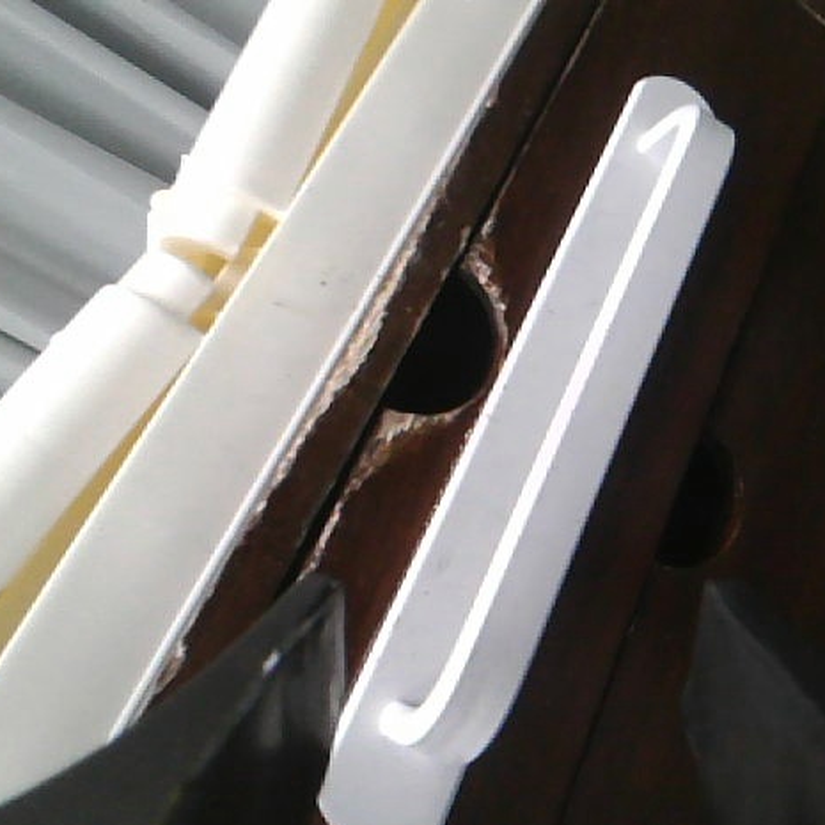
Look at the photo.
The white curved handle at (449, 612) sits 7.1 cm from the gripper's fingertips.
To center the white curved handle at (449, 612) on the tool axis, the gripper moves 1.3 cm to the left and 3.7 cm down.
